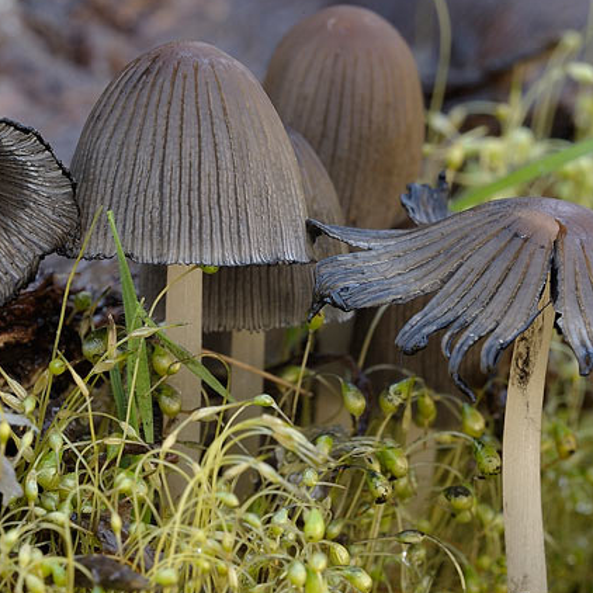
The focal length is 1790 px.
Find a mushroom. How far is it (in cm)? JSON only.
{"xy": [190, 174], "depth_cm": 15.2}
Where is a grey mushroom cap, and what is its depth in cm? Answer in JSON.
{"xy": [513, 278], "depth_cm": 14.7}
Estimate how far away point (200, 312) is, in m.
0.163
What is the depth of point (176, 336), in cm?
16.5
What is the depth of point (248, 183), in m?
0.152
